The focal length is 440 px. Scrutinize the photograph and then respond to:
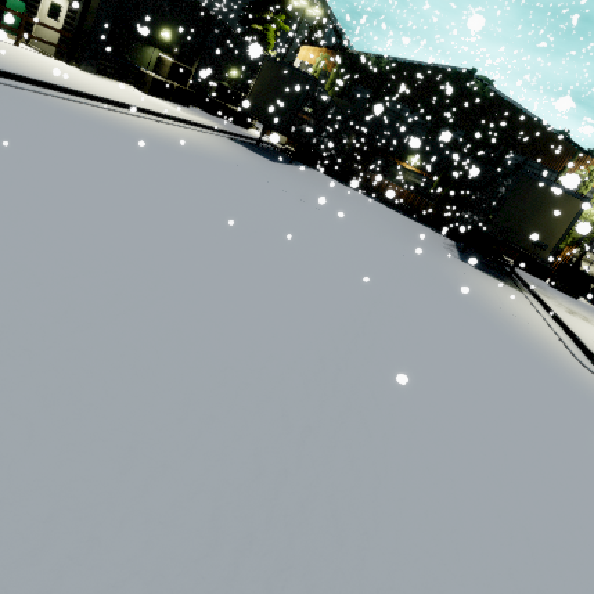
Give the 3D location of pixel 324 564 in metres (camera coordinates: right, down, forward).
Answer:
(0.14, 1.55, 2.88)

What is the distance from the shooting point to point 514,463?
17.4 feet

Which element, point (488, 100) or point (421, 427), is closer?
point (421, 427)

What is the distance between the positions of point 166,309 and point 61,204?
230cm

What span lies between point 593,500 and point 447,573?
3014mm

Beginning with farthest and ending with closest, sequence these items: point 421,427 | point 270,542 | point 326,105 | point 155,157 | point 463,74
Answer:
point 463,74, point 326,105, point 155,157, point 421,427, point 270,542

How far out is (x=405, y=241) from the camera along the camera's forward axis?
54.8 ft

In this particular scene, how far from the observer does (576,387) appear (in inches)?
375

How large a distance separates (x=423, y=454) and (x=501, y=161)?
104 ft

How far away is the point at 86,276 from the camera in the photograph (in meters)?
4.17

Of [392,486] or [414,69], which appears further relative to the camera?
[414,69]

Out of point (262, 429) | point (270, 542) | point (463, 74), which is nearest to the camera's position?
point (270, 542)

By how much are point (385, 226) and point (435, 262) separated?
3222 millimetres

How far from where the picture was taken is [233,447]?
10.7 ft

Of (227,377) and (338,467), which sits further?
(227,377)

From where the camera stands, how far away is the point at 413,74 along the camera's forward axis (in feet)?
104

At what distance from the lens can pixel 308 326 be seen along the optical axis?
5.74 metres

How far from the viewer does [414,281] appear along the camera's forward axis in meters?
11.2

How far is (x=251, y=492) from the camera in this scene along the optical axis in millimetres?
3026

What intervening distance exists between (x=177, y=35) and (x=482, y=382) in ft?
70.8

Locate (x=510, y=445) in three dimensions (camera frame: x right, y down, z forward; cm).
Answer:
(240, 164, 565)

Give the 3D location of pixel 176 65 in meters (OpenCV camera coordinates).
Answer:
(-5.90, -11.37, 19.99)

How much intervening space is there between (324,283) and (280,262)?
0.84m
